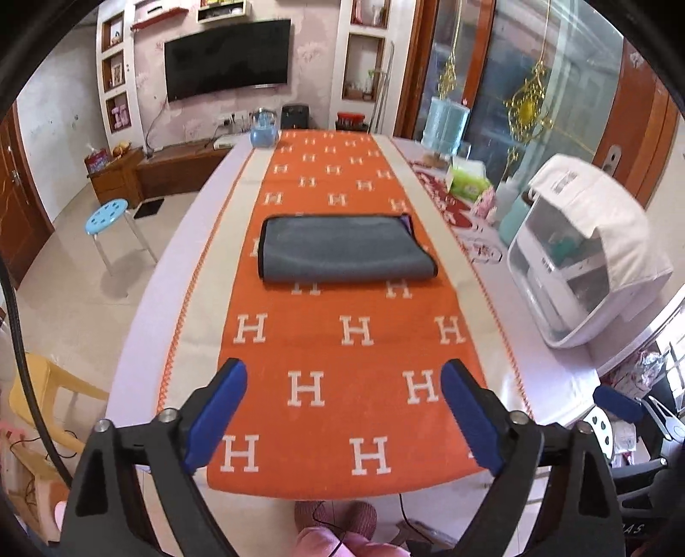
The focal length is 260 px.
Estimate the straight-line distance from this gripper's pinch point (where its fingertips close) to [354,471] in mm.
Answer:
205

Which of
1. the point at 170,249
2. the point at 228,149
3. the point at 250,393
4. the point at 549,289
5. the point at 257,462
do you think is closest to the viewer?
the point at 257,462

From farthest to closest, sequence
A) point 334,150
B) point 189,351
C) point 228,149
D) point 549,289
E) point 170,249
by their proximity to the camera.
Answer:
point 228,149
point 334,150
point 170,249
point 549,289
point 189,351

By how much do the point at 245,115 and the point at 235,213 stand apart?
1971mm

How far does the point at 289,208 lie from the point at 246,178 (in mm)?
213

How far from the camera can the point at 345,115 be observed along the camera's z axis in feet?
5.43

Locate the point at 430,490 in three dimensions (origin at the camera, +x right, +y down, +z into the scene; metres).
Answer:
(0.358, 0.798, 0.781)

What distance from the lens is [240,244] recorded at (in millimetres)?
466

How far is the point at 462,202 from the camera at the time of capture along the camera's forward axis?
2.213 feet

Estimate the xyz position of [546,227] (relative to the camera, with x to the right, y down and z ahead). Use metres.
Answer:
(0.399, -0.122, 0.385)

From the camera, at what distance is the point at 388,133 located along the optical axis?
1.85 metres

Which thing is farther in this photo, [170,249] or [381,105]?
[381,105]

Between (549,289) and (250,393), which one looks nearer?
(250,393)

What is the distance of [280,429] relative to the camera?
27.1cm

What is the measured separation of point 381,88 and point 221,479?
240.7 centimetres

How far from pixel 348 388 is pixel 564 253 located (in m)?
0.49

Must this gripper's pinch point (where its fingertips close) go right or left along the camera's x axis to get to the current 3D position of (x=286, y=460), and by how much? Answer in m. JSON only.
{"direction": "left", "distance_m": 0.061}

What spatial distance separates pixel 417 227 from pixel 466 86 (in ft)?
2.63

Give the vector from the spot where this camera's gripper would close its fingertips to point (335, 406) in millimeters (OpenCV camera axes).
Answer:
(-6, 105, 167)

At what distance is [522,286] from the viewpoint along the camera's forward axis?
45.7cm

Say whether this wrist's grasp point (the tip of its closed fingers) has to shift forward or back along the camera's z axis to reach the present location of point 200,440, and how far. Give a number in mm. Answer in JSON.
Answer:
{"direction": "back", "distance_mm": 67}

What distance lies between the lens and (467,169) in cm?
67.2

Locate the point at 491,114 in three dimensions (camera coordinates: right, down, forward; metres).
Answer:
(0.548, -0.641, 0.684)

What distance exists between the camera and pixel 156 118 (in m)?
1.61

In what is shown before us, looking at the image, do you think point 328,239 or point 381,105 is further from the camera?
point 381,105

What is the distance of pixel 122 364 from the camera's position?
0.929 feet

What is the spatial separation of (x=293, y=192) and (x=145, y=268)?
4.613 feet
